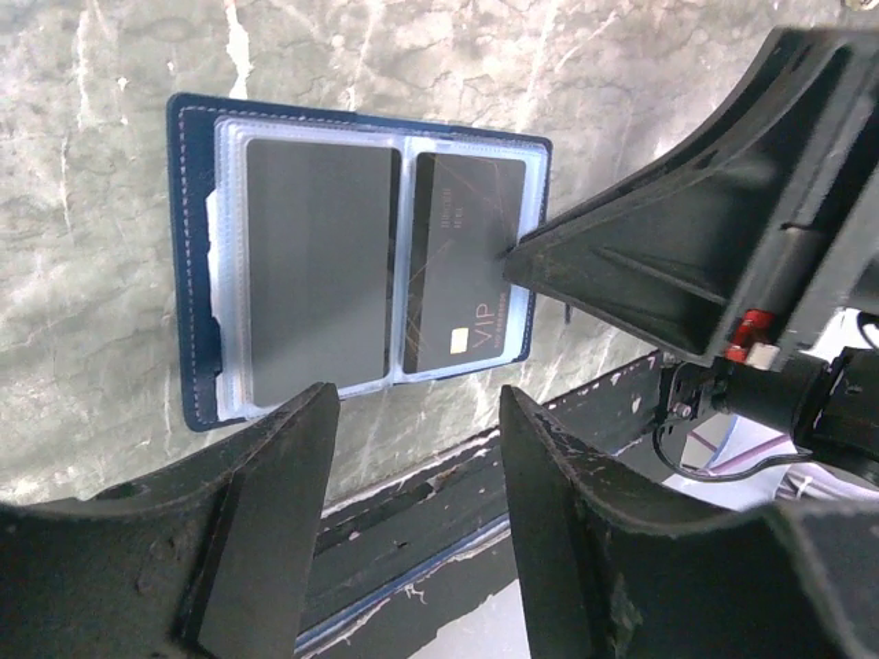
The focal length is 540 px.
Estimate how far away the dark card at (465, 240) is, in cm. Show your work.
True size ≈ 8.7 cm
Opposite edges: (457, 365), (471, 156)
Size in pixels = √((471 − 457)² + (365 − 156)²) = 209 px
Depth = focal length × true size ÷ size in pixels = 540 × 8.7 ÷ 209 = 22.5 cm
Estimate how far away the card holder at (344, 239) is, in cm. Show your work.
True size ≈ 10.0 cm
Opposite edges: (358, 116), (366, 392)
Size in pixels = √((366 − 358)² + (392 − 116)²) = 276 px
Depth = focal length × true size ÷ size in pixels = 540 × 10.0 ÷ 276 = 19.6 cm
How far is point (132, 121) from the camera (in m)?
0.143
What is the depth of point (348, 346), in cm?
19.8
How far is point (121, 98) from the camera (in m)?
0.140
